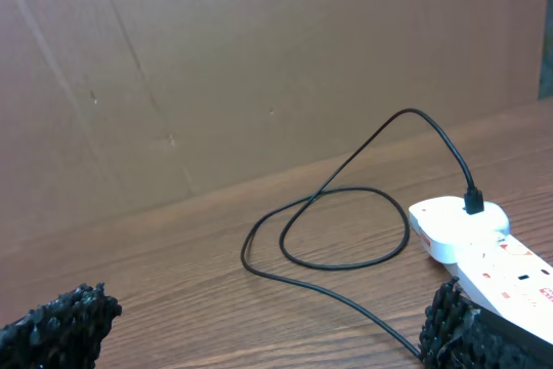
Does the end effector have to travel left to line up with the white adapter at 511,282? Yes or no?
No
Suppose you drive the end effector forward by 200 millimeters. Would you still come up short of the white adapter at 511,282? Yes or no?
No
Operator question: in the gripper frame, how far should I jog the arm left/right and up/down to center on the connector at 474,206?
To center the connector at 474,206 on the tool axis, the gripper moves 181 millimeters to the right and 70 millimeters down.
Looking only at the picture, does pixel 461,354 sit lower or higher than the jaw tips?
Pixel 461,354 is lower in the picture.
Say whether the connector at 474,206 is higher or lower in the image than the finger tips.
The connector at 474,206 is higher in the image.
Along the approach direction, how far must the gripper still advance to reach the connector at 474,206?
The remaining forward travel before the fingers are even with the connector at 474,206 is 189 millimeters.
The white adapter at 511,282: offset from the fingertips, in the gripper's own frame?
In the gripper's frame, the offset from the fingertips to the white adapter at 511,282 is 186 millimeters to the right, 105 millimeters down and 130 millimeters forward.
